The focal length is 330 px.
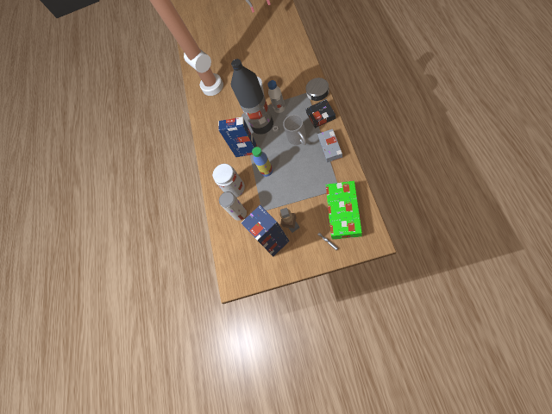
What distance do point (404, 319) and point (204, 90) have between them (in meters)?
1.315

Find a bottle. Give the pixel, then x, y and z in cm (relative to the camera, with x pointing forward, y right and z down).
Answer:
(262, 162), at (109.8, -4.4, -14.6)

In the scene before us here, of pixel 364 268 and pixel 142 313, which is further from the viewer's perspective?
pixel 142 313

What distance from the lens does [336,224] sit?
1026 millimetres

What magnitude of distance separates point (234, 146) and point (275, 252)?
402 millimetres

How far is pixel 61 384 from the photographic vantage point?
68.11 inches

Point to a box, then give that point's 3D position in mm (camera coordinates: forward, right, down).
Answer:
[237, 136], at (1122, -129, -236)

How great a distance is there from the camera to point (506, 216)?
157.0cm

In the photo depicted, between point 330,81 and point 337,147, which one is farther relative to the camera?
point 330,81

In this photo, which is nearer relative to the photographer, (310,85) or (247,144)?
(247,144)

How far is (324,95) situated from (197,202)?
1.036 meters

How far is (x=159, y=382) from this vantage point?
64.13 inches

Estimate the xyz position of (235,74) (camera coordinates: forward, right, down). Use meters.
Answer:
(1.015, -0.122, -0.402)

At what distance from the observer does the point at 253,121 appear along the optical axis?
118.5 centimetres

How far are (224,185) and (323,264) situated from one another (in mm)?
405

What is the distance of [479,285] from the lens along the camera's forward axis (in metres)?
1.488

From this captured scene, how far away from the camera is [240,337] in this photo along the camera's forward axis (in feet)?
5.332

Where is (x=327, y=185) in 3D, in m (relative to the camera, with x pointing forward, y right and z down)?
(1.080, 0.166, -0.068)

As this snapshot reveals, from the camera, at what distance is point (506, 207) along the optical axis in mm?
1584
